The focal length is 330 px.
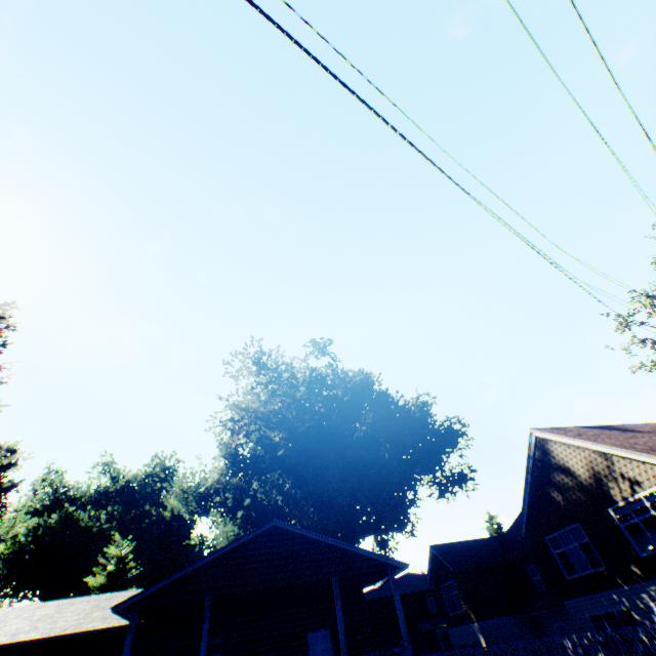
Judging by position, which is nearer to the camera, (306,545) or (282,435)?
(306,545)

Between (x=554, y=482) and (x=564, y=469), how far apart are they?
1.15 m

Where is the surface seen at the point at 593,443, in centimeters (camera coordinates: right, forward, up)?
(1351, 1666, -586)

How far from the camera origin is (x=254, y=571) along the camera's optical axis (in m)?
13.3

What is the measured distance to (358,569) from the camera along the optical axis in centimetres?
1401

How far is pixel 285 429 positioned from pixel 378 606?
3183 cm

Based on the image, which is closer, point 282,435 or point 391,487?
point 282,435

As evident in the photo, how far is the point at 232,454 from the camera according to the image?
29938 millimetres

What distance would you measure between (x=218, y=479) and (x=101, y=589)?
739 inches

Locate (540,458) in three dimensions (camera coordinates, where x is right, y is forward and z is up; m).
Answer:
(13.09, 20.19, -8.04)

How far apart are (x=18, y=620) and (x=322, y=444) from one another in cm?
2323

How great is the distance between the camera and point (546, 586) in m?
25.0

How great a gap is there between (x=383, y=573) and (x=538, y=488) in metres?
11.8

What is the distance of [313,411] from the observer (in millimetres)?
35062

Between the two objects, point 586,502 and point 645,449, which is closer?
point 645,449

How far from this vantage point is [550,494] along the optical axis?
19.4 meters

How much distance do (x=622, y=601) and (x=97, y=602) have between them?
87.2ft

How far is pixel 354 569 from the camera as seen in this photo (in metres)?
14.0

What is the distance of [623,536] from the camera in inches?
617

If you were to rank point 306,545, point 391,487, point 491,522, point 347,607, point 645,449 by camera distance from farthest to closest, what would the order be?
point 491,522
point 391,487
point 347,607
point 645,449
point 306,545

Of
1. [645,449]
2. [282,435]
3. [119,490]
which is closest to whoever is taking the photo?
[645,449]

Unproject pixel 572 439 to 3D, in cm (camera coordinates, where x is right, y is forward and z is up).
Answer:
(1324, 1777, -602)

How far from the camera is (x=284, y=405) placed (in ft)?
109
